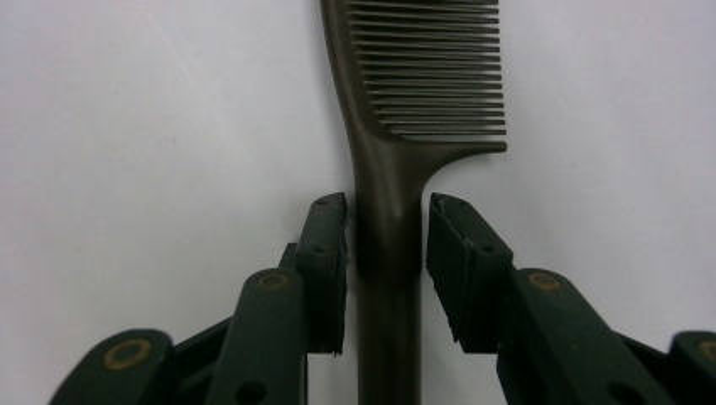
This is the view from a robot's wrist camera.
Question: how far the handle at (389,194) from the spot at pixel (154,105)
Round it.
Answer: 3 in.

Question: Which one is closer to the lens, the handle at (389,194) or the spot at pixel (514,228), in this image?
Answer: The handle at (389,194).

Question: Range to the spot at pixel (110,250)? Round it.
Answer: 4 in.

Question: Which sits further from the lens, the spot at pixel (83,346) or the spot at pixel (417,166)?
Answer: The spot at pixel (83,346).

